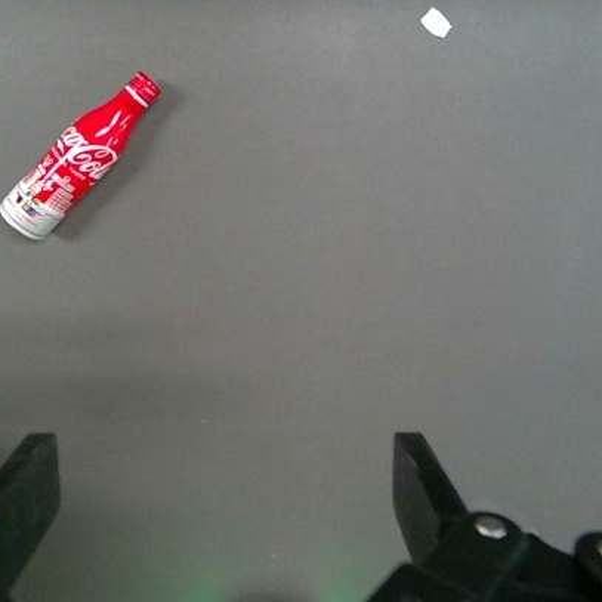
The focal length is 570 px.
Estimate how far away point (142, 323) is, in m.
0.599
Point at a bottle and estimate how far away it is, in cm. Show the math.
Pixel: (89, 147)
Edge pixels: (14, 228), (151, 79)
Size in pixels = sqrt((151 - 14)^2 + (228 - 79)^2) = 202 px
Physical size ≈ 19.1 cm
Depth = focal length * physical size / size in pixels = 570 * 19.1 / 202 = 53.9 cm
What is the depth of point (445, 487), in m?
0.110
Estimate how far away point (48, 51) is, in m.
0.557
